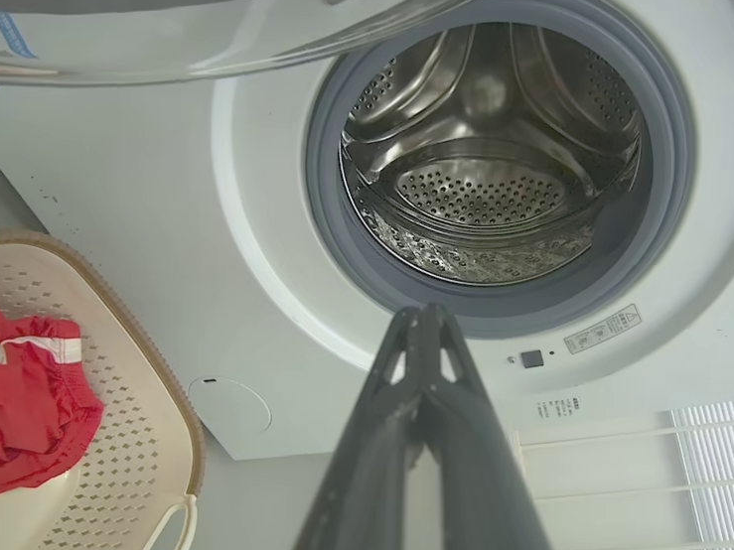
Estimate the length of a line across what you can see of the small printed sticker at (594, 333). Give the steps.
True size ≈ 8.2 cm
Edges: (568, 348), (637, 312)
Apparent size = √((637 − 568)² + (348 − 312)²) = 78 px
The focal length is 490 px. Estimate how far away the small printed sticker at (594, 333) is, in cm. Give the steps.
Distance from the camera = focal length × true size ÷ apparent size = 490 × 8.2 ÷ 78 = 51.5 cm
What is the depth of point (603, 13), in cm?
36.4
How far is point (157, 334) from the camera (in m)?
0.58
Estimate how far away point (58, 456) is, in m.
0.44
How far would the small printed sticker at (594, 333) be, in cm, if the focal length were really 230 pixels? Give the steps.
Distance from the camera = focal length × true size ÷ apparent size = 230 × 8.2 ÷ 78 = 24.2 cm
